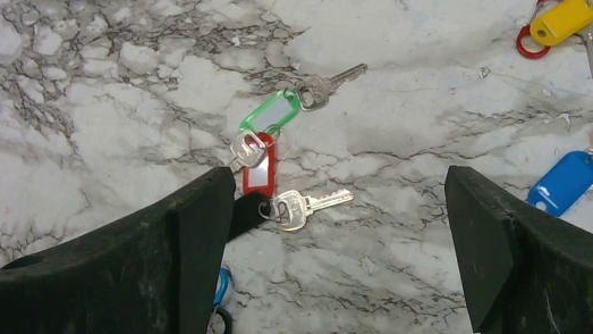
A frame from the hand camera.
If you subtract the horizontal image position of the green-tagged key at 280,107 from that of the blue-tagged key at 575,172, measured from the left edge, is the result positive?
yes
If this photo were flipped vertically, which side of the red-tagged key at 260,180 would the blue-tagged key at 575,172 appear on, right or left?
right
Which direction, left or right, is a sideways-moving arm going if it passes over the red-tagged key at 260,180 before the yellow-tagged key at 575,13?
right
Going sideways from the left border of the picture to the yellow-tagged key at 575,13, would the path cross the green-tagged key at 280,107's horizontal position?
yes
